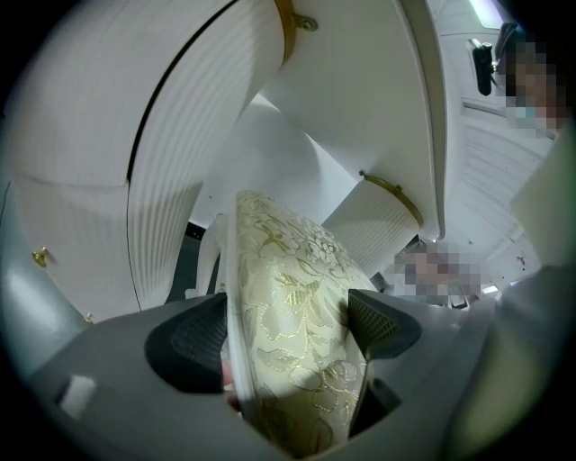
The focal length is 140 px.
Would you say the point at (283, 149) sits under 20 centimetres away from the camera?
No
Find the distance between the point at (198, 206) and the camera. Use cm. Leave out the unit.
57.2
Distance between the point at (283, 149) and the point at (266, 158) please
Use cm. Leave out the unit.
8.0
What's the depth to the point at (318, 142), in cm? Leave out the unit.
51.3
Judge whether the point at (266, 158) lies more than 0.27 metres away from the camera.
Yes
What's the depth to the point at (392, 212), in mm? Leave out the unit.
328
